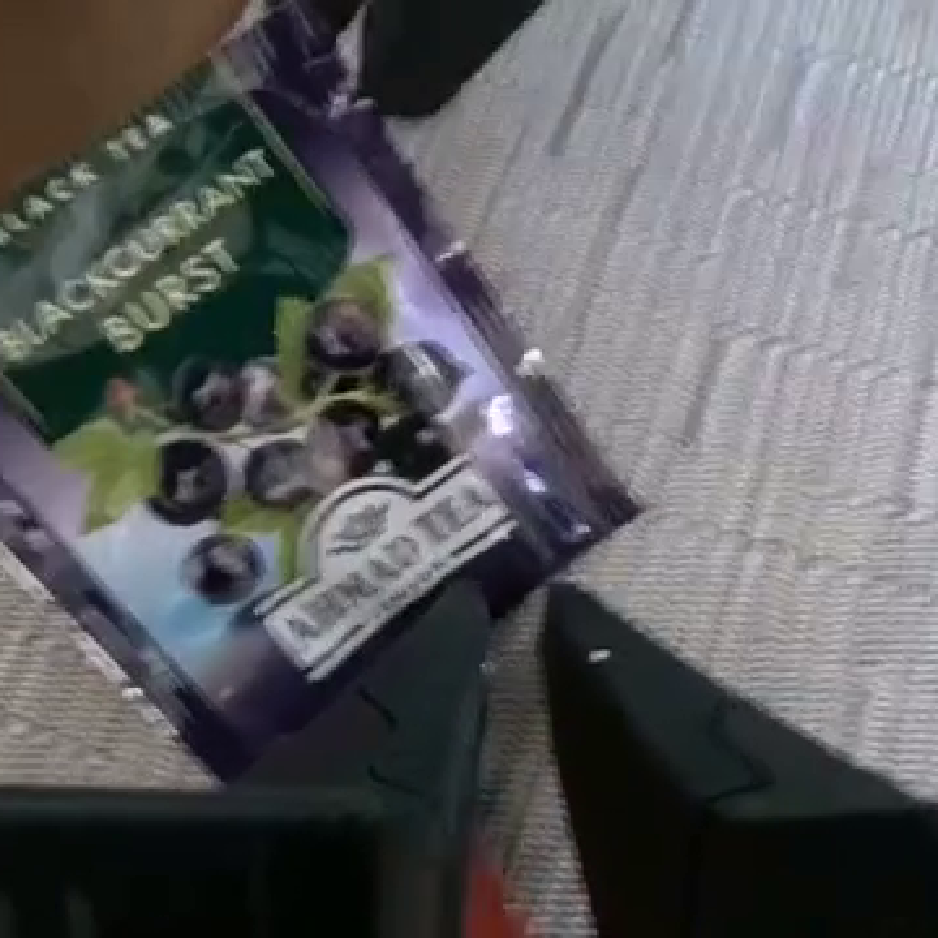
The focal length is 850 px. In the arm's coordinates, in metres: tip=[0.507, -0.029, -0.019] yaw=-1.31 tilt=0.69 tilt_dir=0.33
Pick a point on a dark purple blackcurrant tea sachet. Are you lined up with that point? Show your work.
Dark purple blackcurrant tea sachet: at (225, 446)
Where the gripper would land if it went straight down: (505, 624)
Error right in the picture ≈ -0.032 m
Error up in the picture ≈ 0.018 m
Picture right, in the arm's axes = (cos(yaw), sin(yaw)) = (cos(-1.31), sin(-1.31)) = (0.258, -0.966)
Picture up, in the arm's axes = (-sin(yaw), cos(yaw)) = (0.966, 0.258)
Move = error right * picture right + error up * picture up = -0.032 * (0.258, -0.966) + 0.018 * (0.966, 0.258) = (0.009, 0.036) m
New position = tip + move = (0.507, -0.029) + (0.009, 0.036) = (0.516, 0.007) m
Distance to move = sqrt(0.009^2 + 0.036^2) = 0.037 m
Lined up (within 0.02 m)? 0.037 >= 0.02, so no
